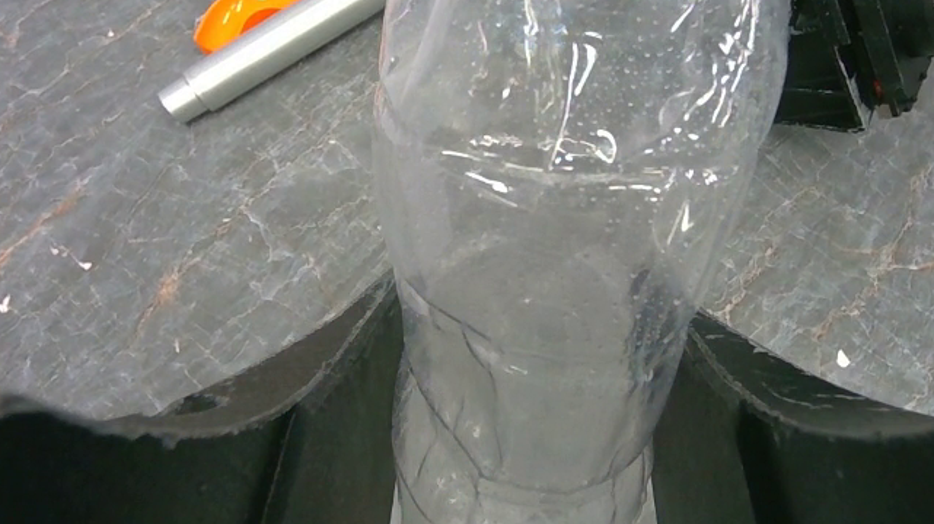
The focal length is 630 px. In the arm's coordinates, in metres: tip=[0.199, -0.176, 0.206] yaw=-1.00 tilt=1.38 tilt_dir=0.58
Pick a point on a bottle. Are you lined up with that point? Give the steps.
Bottle: pixel (583, 50)
Going straight down, the gripper lands at: (527, 282)
Error right in the picture ≈ 0.012 m
Error up in the picture ≈ 0.015 m
Picture right, in the arm's axes = (cos(yaw), sin(yaw)) = (cos(-1.00), sin(-1.00)) = (0.540, -0.841)
Picture up, in the arm's axes = (-sin(yaw), cos(yaw)) = (0.841, 0.540)
Move = error right × picture right + error up × picture up = 0.012 × (0.540, -0.841) + 0.015 × (0.841, 0.540) = (0.019, -0.002) m
Target = tip + move = (0.199, -0.176) + (0.019, -0.002) = (0.218, -0.178) m
Distance to move = √(0.019² + (-0.002)²) = 0.019 m
Lined up (within 0.02 m)? 0.019 < 0.02, so yes
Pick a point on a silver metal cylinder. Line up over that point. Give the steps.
Silver metal cylinder: pixel (343, 2)
Going straight down, the gripper lands at: (527, 282)
Error right in the picture ≈ -0.134 m
Error up in the picture ≈ 0.265 m
Picture right, in the arm's axes = (cos(yaw), sin(yaw)) = (cos(-1.00), sin(-1.00)) = (0.540, -0.841)
Picture up, in the arm's axes = (-sin(yaw), cos(yaw)) = (0.841, 0.540)
Move = error right × picture right + error up × picture up = -0.134 × (0.540, -0.841) + 0.265 × (0.841, 0.540) = (0.151, 0.256) m
Target = tip + move = (0.199, -0.176) + (0.151, 0.256) = (0.350, 0.080) m
Distance to move = √(0.151² + 0.256²) = 0.297 m
Lined up before the move (within 0.02 m)? 0.297 ≥ 0.02, so no
